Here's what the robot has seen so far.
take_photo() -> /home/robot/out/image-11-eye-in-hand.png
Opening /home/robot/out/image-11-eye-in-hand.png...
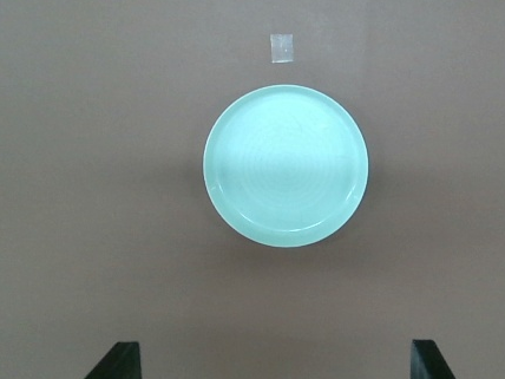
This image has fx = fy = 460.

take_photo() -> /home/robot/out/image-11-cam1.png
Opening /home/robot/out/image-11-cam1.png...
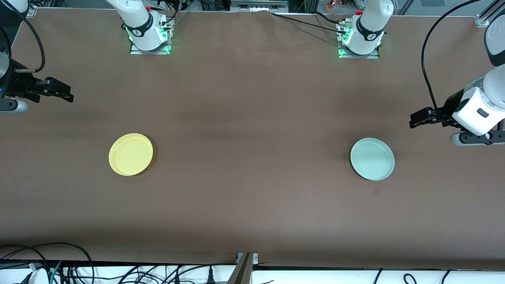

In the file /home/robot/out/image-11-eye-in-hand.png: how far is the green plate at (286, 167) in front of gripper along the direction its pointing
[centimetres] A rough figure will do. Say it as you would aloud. thirty-seven centimetres
